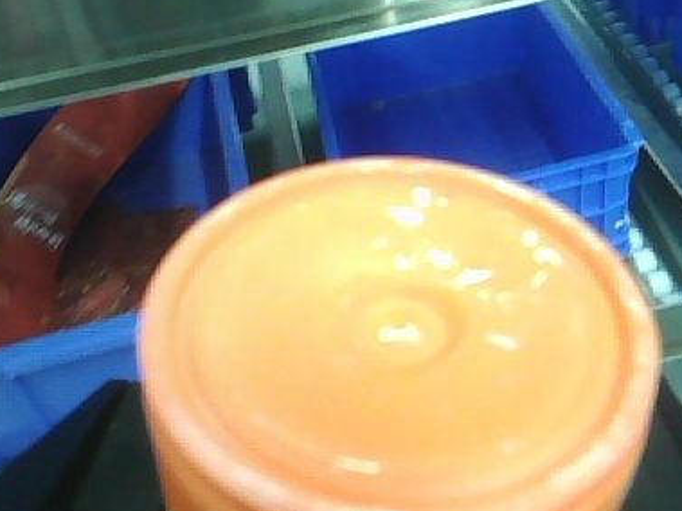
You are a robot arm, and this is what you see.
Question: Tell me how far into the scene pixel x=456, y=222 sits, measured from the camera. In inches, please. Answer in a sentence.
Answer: Looking through the camera, pixel x=456, y=222 is about 3.8 in away.

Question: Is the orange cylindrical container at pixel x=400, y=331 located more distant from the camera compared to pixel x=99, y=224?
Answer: Nope

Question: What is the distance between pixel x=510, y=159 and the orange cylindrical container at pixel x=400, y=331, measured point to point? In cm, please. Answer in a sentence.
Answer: The actual distance between pixel x=510, y=159 and the orange cylindrical container at pixel x=400, y=331 is close to 126.5 cm.

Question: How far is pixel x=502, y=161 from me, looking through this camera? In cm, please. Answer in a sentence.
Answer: Seen from the camera, pixel x=502, y=161 lies at a depth of 130.5 cm.

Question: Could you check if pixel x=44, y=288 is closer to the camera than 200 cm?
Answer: Yep

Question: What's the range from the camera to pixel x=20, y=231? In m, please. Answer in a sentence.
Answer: The distance from the camera to pixel x=20, y=231 is 1.155 m.

